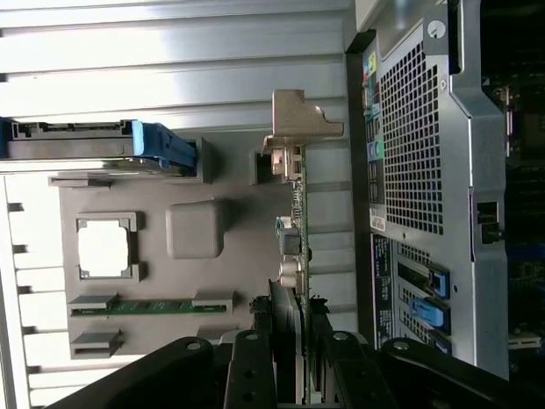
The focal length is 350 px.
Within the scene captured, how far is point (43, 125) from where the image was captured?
6.61 inches

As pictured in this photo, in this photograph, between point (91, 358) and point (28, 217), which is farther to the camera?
point (28, 217)

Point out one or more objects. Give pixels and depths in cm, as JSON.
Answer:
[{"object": "open computer case", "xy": [415, 145], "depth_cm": 21.5}, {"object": "silver bracket", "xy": [297, 119], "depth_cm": 12.3}]

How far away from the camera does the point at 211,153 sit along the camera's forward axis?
1.043ft

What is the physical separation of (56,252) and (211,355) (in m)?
0.29

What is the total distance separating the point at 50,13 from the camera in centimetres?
31.7

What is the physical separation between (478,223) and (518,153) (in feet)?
0.65

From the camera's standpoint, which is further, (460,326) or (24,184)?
(24,184)

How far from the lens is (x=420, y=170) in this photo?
210mm

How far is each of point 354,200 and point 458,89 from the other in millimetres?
151

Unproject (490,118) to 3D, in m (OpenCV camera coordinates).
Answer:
(0.100, -0.039, 0.158)

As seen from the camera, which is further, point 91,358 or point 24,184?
point 24,184

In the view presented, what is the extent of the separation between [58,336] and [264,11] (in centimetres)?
36.7

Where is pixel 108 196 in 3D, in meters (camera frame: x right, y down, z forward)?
(-0.152, -0.008, 0.317)

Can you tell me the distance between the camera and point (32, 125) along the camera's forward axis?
0.17 m

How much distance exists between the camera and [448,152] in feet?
0.58

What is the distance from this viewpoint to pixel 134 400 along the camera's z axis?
79mm

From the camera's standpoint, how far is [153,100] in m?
0.32
